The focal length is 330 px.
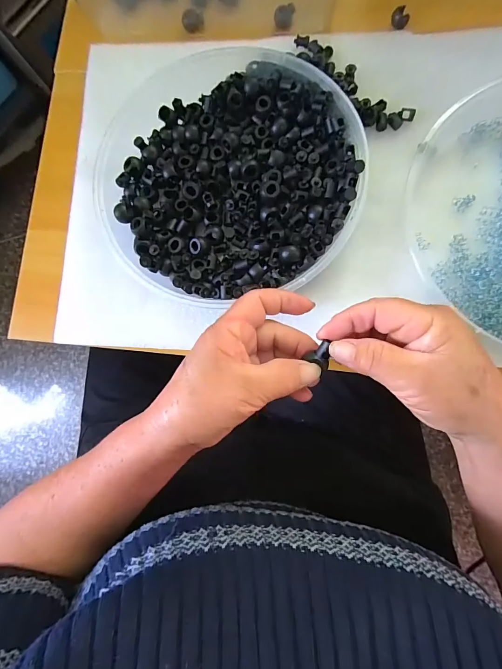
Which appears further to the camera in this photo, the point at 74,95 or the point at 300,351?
the point at 74,95

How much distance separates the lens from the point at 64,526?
21.7 centimetres

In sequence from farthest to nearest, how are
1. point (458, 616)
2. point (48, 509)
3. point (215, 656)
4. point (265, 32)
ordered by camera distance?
point (265, 32) → point (48, 509) → point (458, 616) → point (215, 656)

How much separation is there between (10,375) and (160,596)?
106.1cm

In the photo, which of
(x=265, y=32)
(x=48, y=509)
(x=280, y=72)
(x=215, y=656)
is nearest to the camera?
(x=215, y=656)

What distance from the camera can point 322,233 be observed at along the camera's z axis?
0.905 feet

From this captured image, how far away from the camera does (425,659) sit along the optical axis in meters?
0.144

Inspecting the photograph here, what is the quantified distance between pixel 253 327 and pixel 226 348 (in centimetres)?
2.7

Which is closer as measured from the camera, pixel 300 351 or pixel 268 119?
pixel 300 351

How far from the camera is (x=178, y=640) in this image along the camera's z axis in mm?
138

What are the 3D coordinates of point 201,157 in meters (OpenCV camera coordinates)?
(-0.048, -0.174, 0.327)

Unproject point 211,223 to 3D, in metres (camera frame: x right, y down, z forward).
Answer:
(-0.036, -0.103, 0.309)

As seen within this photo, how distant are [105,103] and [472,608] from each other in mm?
496

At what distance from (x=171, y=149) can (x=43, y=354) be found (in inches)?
33.46

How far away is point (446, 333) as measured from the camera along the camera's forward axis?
0.185 metres

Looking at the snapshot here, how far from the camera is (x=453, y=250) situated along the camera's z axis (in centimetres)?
29.4

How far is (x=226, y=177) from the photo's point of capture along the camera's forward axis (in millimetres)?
324

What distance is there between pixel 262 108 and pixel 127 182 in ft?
0.483

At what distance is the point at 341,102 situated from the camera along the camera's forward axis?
0.286 m

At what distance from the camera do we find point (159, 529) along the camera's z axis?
197mm

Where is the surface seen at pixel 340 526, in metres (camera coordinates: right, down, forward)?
(0.055, 0.119, 0.206)

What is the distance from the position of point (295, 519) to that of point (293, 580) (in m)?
0.046

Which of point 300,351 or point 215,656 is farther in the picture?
point 300,351
